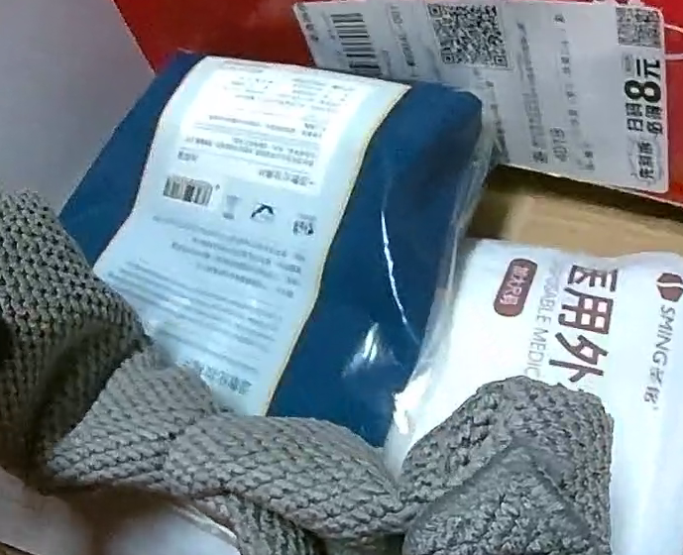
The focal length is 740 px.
Find the depth of the spot at pixel <668, 253>. Give it in cm.
Answer:
22.6 cm
depth from camera for the spot at pixel <340, 240>
Give it in cm.
Answer:
21.8 cm
How far is the spot at pixel <454, 273> from me, looking through this camera (cm)?
Answer:
22.1 cm
Estimate how far from the lens the spot at pixel <238, 325> is. Give it in cm.
Answer:
22.8 cm
In terms of depth, which comes first from the camera: the spot at pixel <455, 461> or the spot at pixel <195, 411>?
Answer:
the spot at pixel <455, 461>
